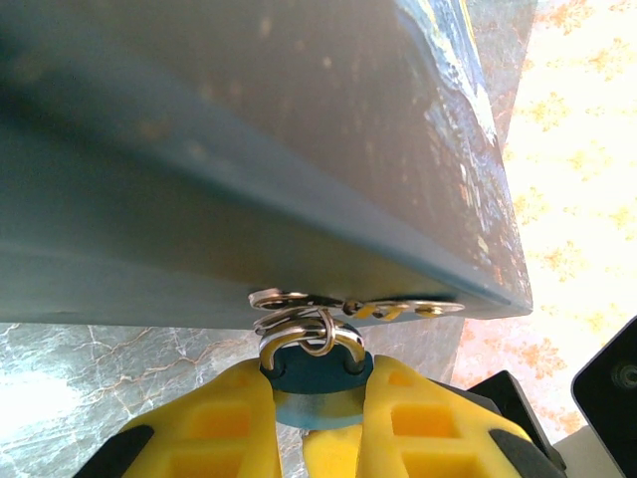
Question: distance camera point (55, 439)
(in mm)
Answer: 130 millimeters

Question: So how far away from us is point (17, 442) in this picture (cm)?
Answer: 12.1 centimeters

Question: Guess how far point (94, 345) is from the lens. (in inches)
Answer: 5.3 inches

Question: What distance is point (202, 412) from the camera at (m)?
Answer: 0.071 meters

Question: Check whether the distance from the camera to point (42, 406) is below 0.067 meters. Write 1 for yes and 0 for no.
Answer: 0

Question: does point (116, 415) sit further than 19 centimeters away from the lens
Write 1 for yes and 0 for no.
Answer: 0

